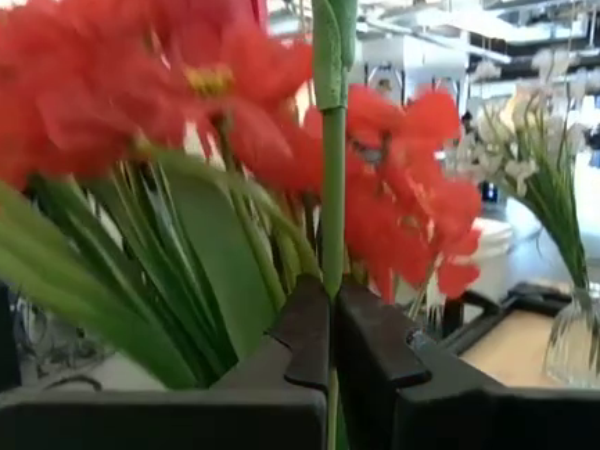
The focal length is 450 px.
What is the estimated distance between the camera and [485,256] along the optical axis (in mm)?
2307

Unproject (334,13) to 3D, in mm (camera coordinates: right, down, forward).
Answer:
(8, -46, 98)

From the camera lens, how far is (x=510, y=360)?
549 millimetres

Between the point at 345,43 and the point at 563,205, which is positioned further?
the point at 563,205

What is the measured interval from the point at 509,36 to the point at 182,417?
587.5 centimetres

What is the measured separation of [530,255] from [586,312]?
3741 millimetres

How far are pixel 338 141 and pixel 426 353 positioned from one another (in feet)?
0.167

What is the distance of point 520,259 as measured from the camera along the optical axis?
3.771m

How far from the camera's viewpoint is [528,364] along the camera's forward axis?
54.1 cm

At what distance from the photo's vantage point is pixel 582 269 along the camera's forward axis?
1.601ft

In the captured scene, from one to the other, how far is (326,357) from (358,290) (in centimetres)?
3.0

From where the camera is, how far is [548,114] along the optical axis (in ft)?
1.496

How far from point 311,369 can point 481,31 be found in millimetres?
5779

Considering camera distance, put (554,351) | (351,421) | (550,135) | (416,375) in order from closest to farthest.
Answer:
1. (416,375)
2. (351,421)
3. (550,135)
4. (554,351)

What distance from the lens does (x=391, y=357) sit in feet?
0.219

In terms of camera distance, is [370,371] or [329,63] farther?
[329,63]

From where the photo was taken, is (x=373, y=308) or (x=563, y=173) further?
(x=563, y=173)

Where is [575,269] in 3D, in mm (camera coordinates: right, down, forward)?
(292, 47, 481)

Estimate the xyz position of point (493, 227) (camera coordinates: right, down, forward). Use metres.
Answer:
(0.996, 0.015, 2.337)

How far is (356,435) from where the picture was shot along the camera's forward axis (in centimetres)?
8.1

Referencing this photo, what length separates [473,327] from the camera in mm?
613

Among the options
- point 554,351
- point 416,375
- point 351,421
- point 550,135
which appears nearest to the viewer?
point 416,375

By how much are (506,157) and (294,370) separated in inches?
18.10
